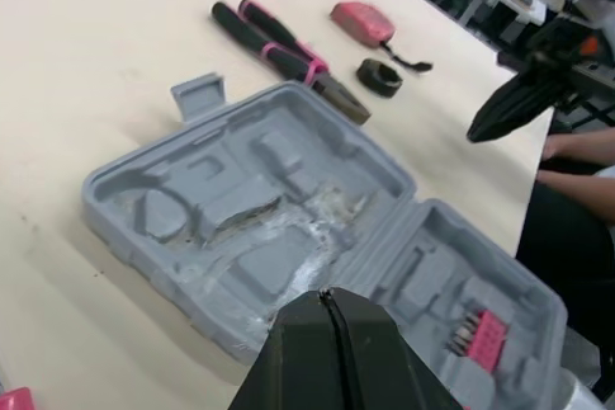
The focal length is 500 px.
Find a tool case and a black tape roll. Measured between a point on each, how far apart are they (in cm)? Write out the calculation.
Tool case: at (269, 201), depth ≈ 27.6 cm
Black tape roll: at (377, 74), depth ≈ 45.9 cm
Gap across the image ≈ 16.9 cm
Depth gap = 45.9 - 27.6 = 18.3 cm
Straight-line distance = √(gap across the image² + depth gap²) = √(16.9² + 18.3²) = 24.9 cm
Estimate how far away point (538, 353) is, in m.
0.30
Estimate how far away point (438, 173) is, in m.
0.41
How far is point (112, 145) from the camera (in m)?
0.28
